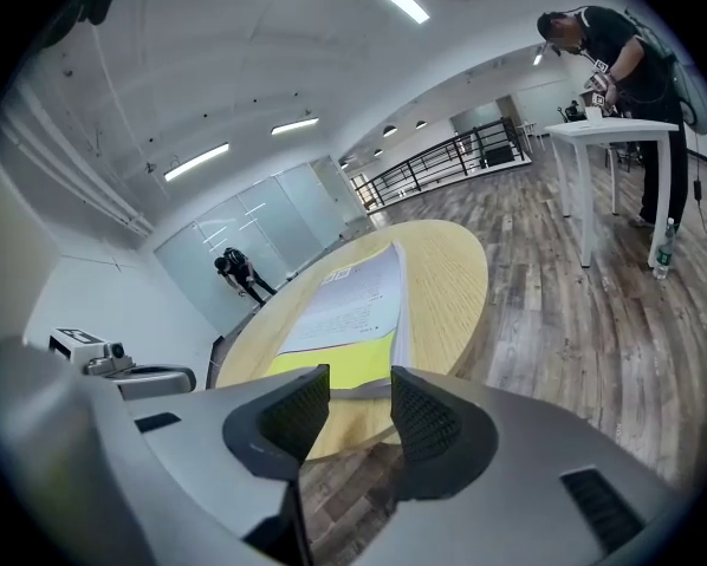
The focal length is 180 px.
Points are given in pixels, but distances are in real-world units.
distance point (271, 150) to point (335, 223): 2578 mm.
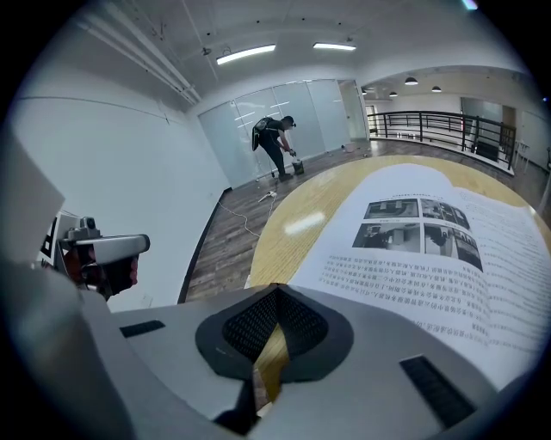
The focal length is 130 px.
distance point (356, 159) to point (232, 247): 2974 mm.
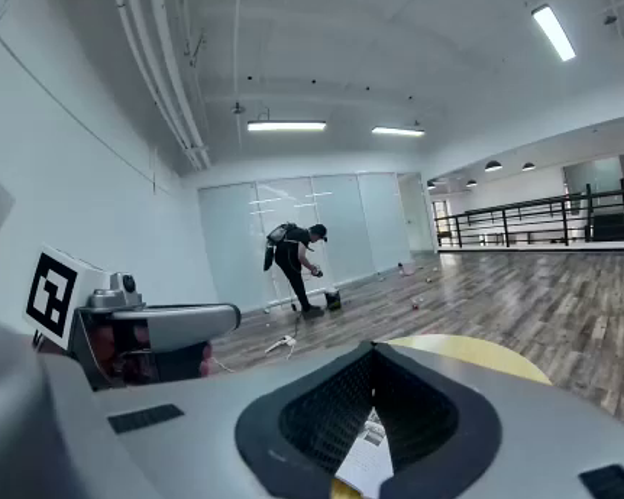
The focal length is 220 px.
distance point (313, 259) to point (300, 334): 1977 mm.
